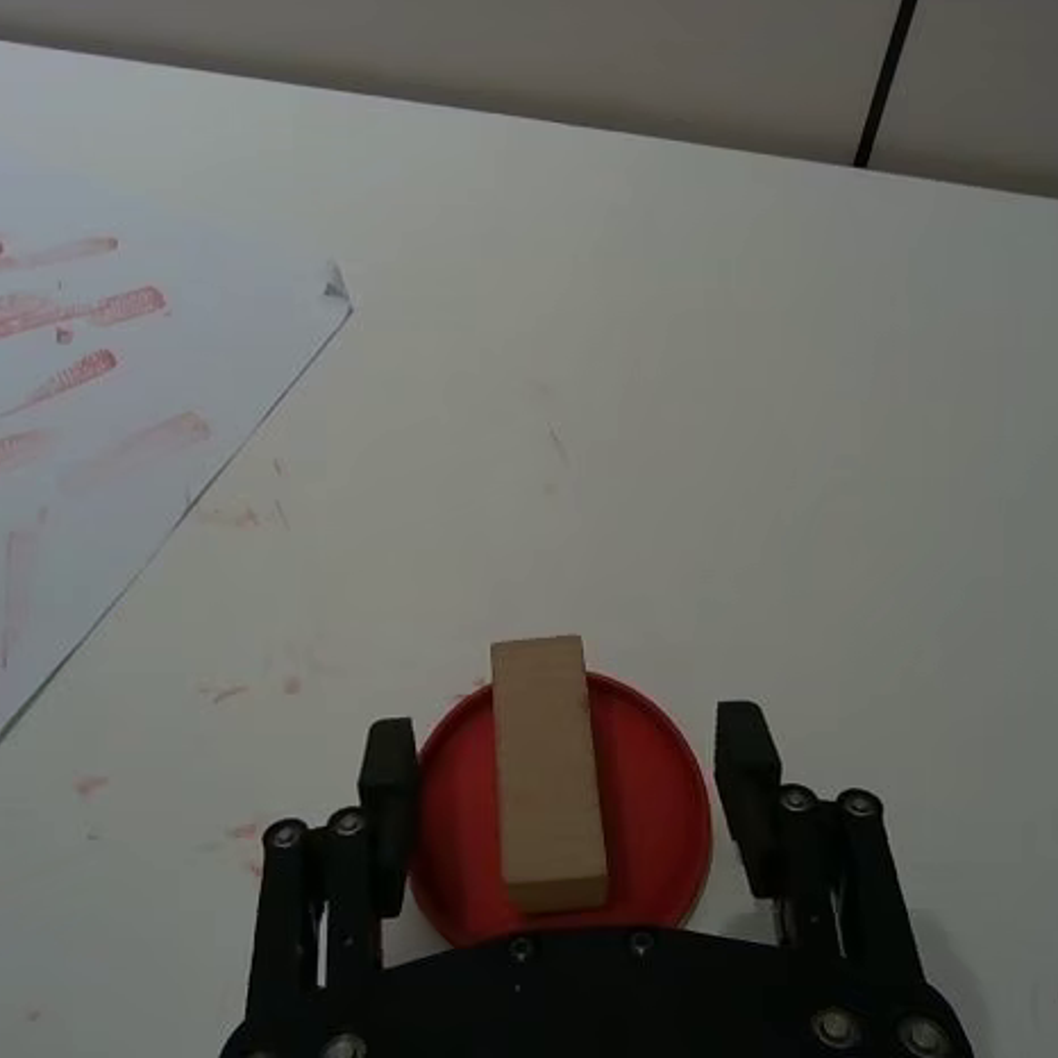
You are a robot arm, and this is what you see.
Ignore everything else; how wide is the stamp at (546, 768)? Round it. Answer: 0.02 meters
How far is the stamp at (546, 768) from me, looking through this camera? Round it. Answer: 0.17 meters
